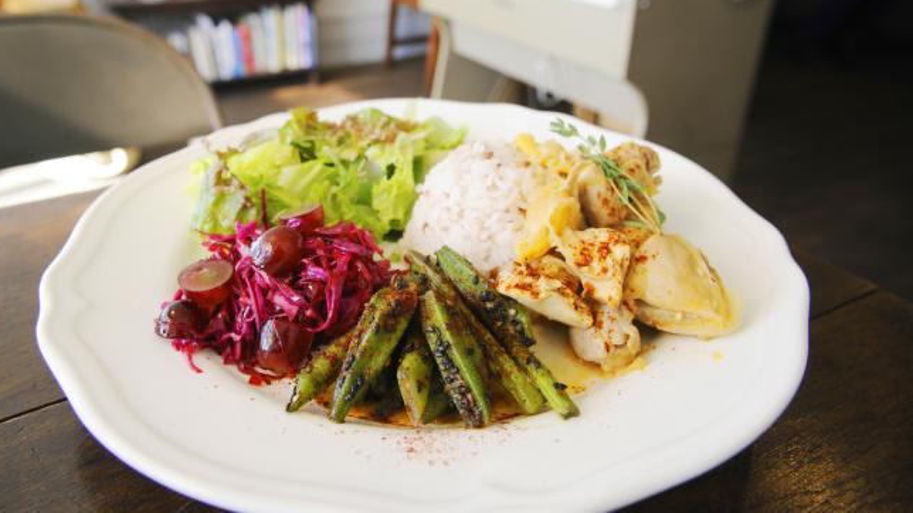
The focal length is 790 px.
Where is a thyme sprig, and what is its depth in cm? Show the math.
Location: (615, 177)
Endpoints: (560, 118), (661, 230)
Apparent size = sqrt((661 - 560)**2 + (230 - 118)**2) = 151 px
True size ~ 5.5 cm
Depth = focal length * true size / apparent size = 790 * 5.5 / 151 = 28.8 cm
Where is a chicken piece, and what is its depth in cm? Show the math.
Location: (676, 289)
Endpoints: (637, 252), (725, 332)
Apparent size = sqrt((725 - 637)**2 + (332 - 252)**2) = 119 px
True size ~ 3.8 cm
Depth = focal length * true size / apparent size = 790 * 3.8 / 119 = 25.2 cm
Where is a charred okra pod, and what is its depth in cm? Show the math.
Location: (506, 328)
Endpoints: (443, 247), (574, 415)
Apparent size = sqrt((574 - 443)**2 + (415 - 247)**2) = 213 px
True size ~ 7.1 cm
Depth = focal length * true size / apparent size = 790 * 7.1 / 213 = 26.3 cm
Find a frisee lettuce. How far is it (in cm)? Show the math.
Location: (325, 170)
Endpoints: (200, 193), (461, 142)
Apparent size = sqrt((461 - 200)**2 + (193 - 142)**2) = 266 px
True size ~ 11.8 cm
Depth = focal length * true size / apparent size = 790 * 11.8 / 266 = 35.0 cm
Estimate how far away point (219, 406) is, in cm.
22.4
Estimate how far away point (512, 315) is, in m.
0.261
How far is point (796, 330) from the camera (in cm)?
23.1
